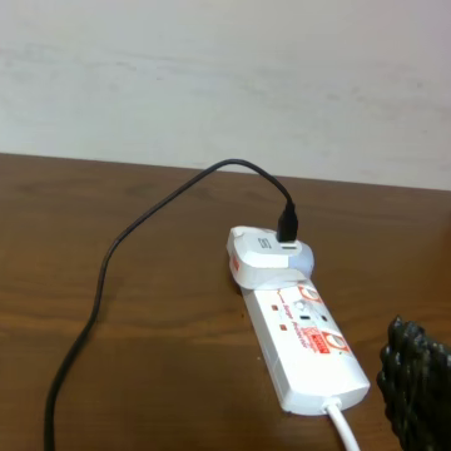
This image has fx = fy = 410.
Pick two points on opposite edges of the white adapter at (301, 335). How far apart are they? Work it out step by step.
Physical size ≈ 6.2 cm
Opposite edges: (263, 352), (333, 321)
Size in pixels = √((333 - 263)² + (352 - 321)²) = 77 px
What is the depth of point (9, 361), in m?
0.29
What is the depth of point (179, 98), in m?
0.57
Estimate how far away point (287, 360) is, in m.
0.29
